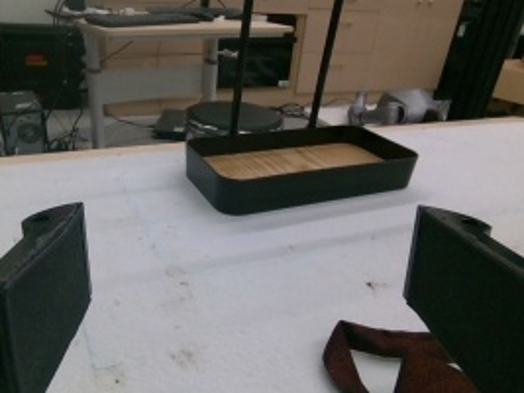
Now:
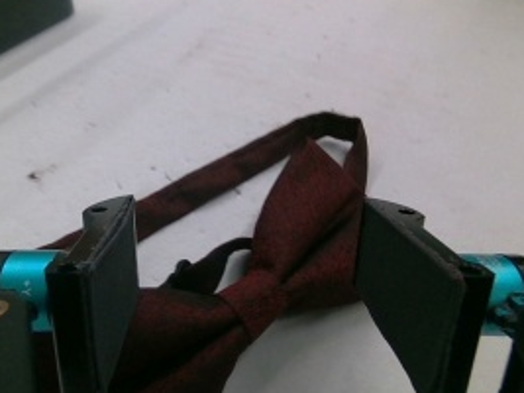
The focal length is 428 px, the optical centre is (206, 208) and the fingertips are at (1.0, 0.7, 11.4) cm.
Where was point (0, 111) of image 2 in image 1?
[349, 234]
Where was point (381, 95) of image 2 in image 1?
out of view
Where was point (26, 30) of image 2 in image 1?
[373, 187]
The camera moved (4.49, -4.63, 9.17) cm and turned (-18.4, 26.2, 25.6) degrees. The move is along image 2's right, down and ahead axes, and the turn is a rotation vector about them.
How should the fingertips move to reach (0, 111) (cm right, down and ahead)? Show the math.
In image 1: (349, 234)
Lens distortion: small
With the camera's turn undone = (349, 234) rotated by (18.4, -26.2, -25.6) degrees = (120, 76)
Parallax in x = 120 - 0 = 120 px
Pixels from centre = 120 - 206 = -86 px
Depth = (focal length · move right - pixels from centre · move ahead) / parallax = (428 · 4.49 - (-86) · 9.17) / 120 = (1921.72 - (-788.62)) / 120 = 2710.34 / 120 = 22.6 cm
Right of the camera = (x - centre x) · depth / focal length = (0 - 206) · 22.6 / 428 = -10.9 cm
Down from the camera = (y - centre y) · depth / focal length = (111 - 208) · 22.6 / 428 = -5.1 cm
From the fingertips = (right, down, depth) - fingertips = (-10.9, -5.1, 22.6) - (1.0, 0.7, 11.4) = (-11.9, -5.8, 11.2) cm
Between the fingers? no
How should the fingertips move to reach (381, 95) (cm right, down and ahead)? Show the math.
In image 1: out of view, so can't triangulate
Depth by eye ≈ 22.4 cm
Right of the camera = (x - centre x) · depth / focal length = (381 - 206) · 22.4 / 428 = 9.2 cm
Down from the camera = (y - centre y) · depth / focal length = (95 - 208) · 22.4 / 428 = -5.9 cm
From the fingertips = (right, down, depth) - fingertips = (9.2, -5.9, 22.4) - (1.0, 0.7, 11.4) = (8.2, -6.6, 11.0) cm
Between the fingers? no
